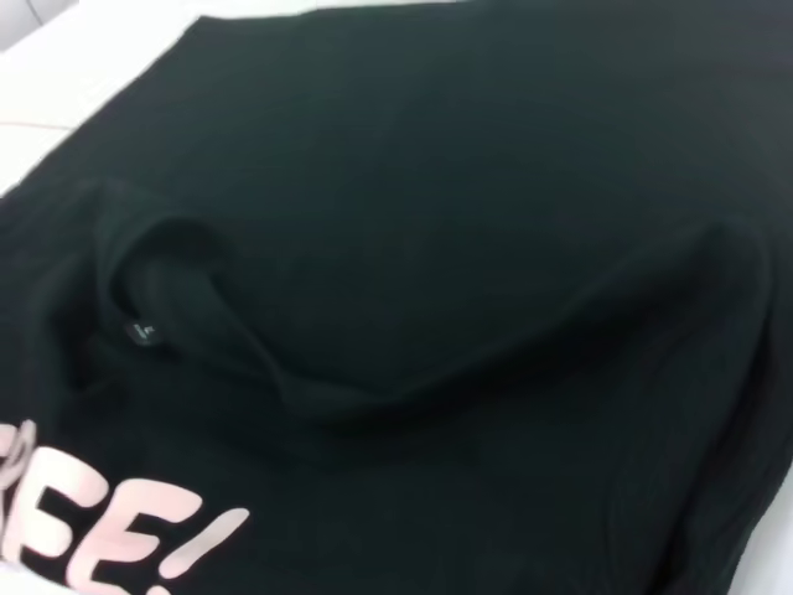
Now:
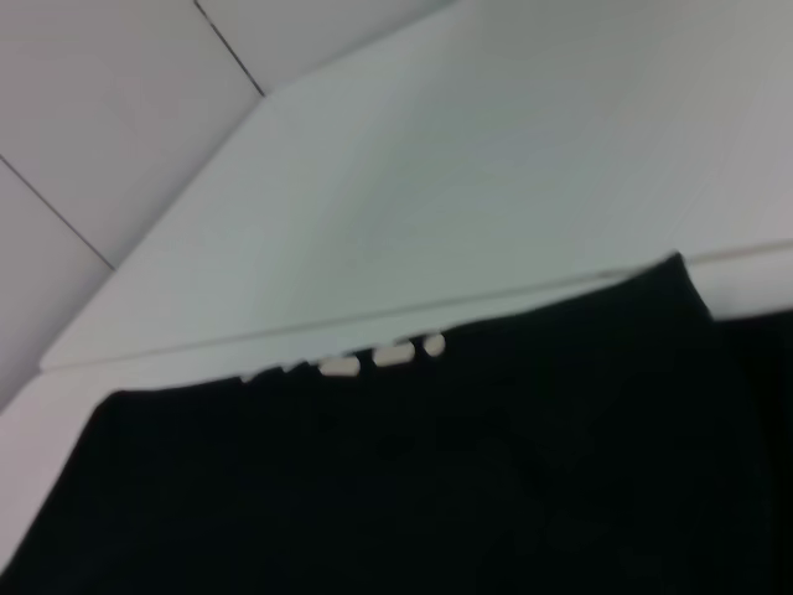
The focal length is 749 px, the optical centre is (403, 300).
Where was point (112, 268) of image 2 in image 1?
[40, 24]
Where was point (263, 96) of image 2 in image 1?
out of view
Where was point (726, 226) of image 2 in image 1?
out of view
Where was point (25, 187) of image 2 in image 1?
out of view
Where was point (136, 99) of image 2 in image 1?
out of view
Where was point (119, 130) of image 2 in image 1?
out of view
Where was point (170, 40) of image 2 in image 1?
out of view
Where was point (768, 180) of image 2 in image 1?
out of view
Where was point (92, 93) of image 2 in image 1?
out of view
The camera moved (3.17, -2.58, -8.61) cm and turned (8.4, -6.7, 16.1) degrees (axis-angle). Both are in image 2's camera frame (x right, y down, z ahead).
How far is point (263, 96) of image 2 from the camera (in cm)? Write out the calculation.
Same point in image 1: out of view, so can't triangulate
Depth: about 121.8 cm
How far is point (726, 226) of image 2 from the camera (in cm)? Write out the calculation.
Same point in image 1: out of view, so can't triangulate
Depth: about 40.8 cm
